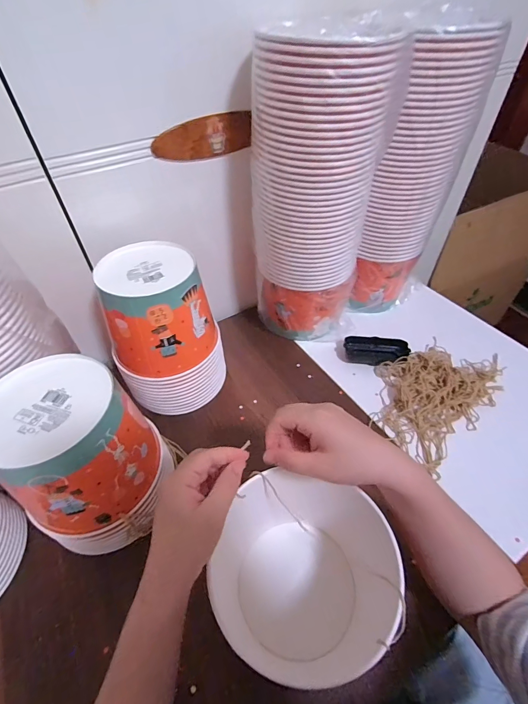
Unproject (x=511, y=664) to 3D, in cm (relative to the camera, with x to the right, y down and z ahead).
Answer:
(20.3, 25.6, 28.0)

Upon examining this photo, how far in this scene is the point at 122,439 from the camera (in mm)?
345

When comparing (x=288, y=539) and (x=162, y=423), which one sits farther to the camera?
(x=162, y=423)

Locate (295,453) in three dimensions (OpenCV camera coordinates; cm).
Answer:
(2.7, 8.6, 28.9)

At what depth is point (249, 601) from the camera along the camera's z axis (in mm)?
375

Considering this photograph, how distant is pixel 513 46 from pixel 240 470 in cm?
94.4

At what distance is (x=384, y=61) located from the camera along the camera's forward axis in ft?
1.155

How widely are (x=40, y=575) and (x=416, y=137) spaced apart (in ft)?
2.343

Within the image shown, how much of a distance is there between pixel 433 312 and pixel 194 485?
0.616 metres

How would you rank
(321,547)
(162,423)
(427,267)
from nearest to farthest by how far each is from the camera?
(321,547) < (162,423) < (427,267)

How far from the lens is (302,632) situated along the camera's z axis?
0.359 metres

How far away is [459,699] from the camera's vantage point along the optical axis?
418mm

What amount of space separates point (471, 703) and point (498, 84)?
107.0cm

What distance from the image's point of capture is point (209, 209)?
0.658 metres

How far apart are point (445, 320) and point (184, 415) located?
538mm

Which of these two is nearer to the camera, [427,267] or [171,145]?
[171,145]

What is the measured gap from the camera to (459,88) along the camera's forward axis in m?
0.433

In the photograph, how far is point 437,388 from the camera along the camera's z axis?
0.548 meters

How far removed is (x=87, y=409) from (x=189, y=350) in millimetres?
174

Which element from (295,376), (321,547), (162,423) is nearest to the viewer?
(321,547)

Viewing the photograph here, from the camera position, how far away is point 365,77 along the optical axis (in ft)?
1.163

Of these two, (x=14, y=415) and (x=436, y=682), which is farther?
(x=436, y=682)

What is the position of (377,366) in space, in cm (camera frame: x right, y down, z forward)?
(20.0, 2.6, 60.4)
